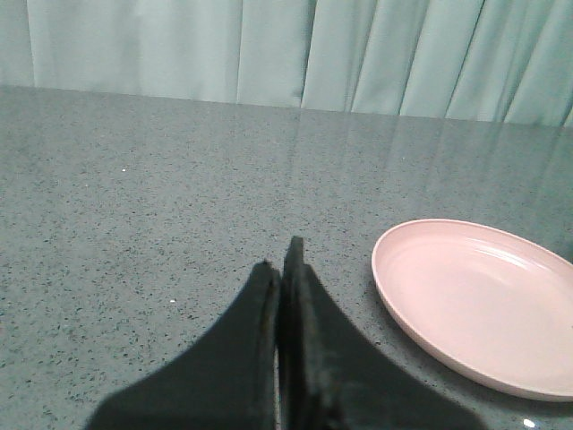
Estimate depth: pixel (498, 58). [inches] 31.4 inches or so.
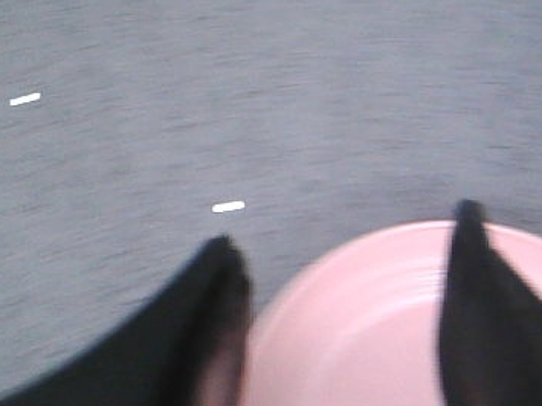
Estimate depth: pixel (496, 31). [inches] 15.7 inches or so.
